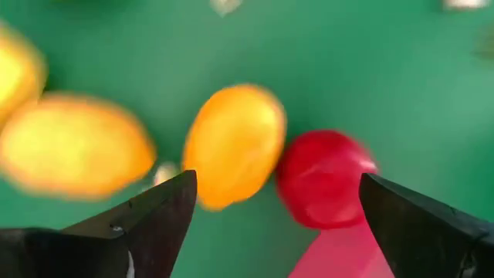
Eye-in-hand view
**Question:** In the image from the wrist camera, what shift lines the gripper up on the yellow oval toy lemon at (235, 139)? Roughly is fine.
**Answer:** Left by 2 centimetres, up by 1 centimetre.

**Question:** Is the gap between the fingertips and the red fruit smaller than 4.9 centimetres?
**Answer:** No.

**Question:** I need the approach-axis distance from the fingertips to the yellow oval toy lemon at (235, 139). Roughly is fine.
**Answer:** 4 centimetres.

